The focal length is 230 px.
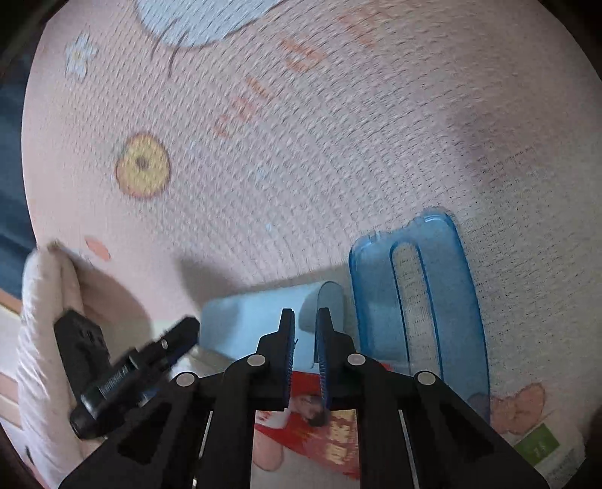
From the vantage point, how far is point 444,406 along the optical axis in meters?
0.05

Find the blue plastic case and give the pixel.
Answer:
[417,293]
